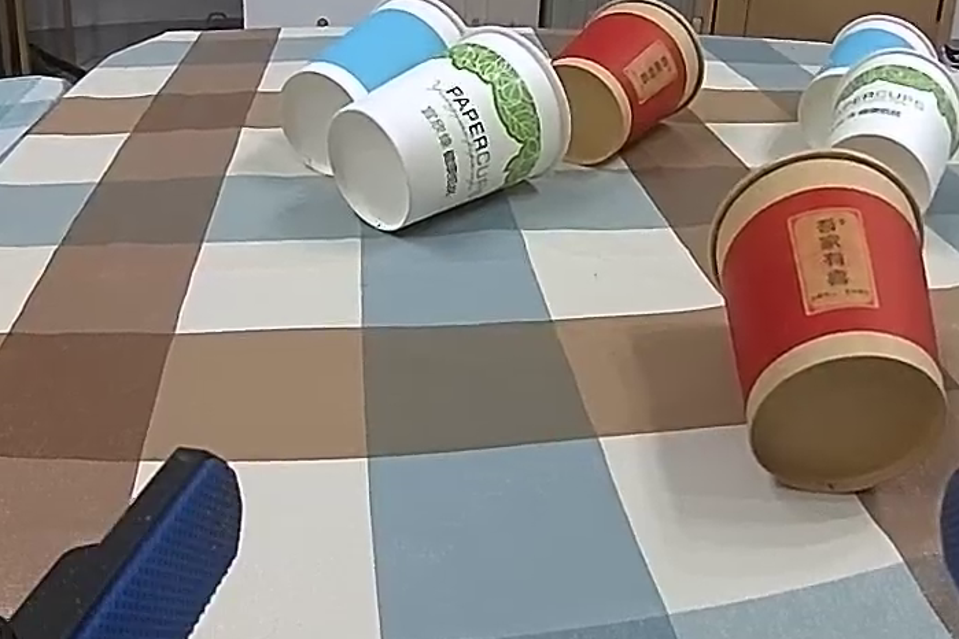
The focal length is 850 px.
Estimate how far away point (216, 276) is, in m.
0.324
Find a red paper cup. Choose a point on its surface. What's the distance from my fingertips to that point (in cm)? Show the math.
Where the fingertips would meet: pixel (590, 450), depth ≈ 13.1 cm
Red paper cup: pixel (819, 240), depth ≈ 25.0 cm
Ahead = object depth − fingertip depth = 25.0 − 13.1 = 11.9 cm
Right of the fingertips ≈ 6.9 cm
Down from the fingertips ≈ -3.2 cm
Straight-line distance = √(ahead² + right² + down²) = √(11.9² + 6.9² + (-3.2)²) = 14.1 cm
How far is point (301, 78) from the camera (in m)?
0.403
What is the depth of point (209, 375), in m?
0.267
